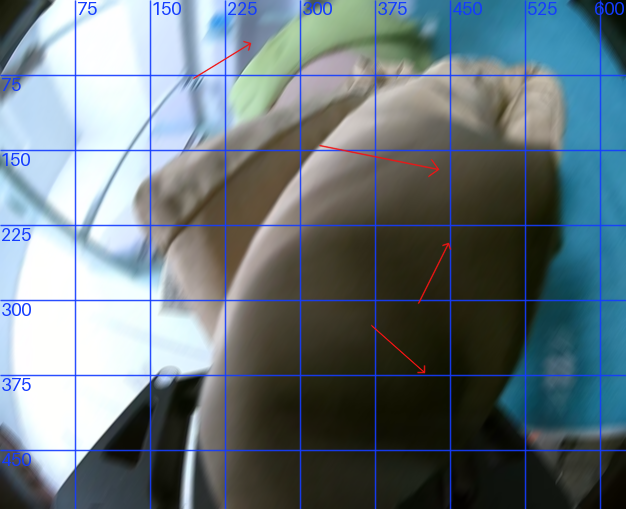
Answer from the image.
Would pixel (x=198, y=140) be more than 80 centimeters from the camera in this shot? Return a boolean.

true

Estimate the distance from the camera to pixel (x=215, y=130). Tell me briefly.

The picture puts pixel (x=215, y=130) at a depth of 129.3 centimeters.

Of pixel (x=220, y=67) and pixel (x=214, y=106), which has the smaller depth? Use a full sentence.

Between pixel (x=220, y=67) and pixel (x=214, y=106), the one that comes first in depth is pixel (x=220, y=67).

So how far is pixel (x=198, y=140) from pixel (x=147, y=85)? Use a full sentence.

Taking depth into account, pixel (x=198, y=140) and pixel (x=147, y=85) are 54.7 centimeters apart.

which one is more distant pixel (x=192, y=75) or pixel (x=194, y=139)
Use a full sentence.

Between pixel (x=192, y=75) and pixel (x=194, y=139), the more distant from the lens is pixel (x=194, y=139).

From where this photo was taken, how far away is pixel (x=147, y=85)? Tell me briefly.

The z-distance from the camera to pixel (x=147, y=85) is 93.7 centimeters.

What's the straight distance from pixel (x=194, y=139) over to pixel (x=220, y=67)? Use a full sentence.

The segment joining pixel (x=194, y=139) and pixel (x=220, y=67) has a length of 49.4 centimeters.

